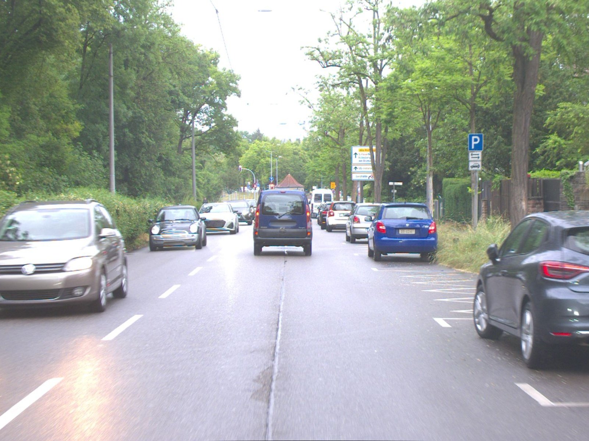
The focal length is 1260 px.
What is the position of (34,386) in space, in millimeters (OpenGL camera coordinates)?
(-2151, -1360, -10446)

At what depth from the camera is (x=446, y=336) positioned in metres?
14.5

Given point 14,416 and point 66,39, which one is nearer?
point 14,416

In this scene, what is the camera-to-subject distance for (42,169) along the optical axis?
5563 centimetres

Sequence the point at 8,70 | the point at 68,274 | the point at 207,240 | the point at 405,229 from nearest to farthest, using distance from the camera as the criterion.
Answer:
the point at 68,274, the point at 405,229, the point at 207,240, the point at 8,70

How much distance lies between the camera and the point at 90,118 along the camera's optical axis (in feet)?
258

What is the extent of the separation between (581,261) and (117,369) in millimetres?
4251

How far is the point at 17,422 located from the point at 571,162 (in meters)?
35.1

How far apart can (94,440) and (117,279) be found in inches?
386

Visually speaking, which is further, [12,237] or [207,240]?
[207,240]

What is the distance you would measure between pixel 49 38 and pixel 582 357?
144ft

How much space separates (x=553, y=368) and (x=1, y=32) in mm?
43752

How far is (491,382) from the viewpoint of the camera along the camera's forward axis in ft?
35.9

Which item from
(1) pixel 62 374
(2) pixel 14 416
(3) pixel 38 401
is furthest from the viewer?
(1) pixel 62 374

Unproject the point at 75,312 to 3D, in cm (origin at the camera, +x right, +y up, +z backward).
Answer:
(-300, -126, -1733)

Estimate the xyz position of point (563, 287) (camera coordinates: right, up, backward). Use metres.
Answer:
(2.36, -0.59, -11.06)

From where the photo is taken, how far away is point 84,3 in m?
52.5

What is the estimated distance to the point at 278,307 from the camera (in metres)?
18.0

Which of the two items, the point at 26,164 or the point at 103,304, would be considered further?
the point at 26,164

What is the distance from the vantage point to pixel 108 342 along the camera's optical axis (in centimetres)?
1349

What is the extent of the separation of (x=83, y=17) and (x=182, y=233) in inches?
488

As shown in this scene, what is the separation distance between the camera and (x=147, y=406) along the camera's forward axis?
9.43m

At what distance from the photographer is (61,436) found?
27.1 ft
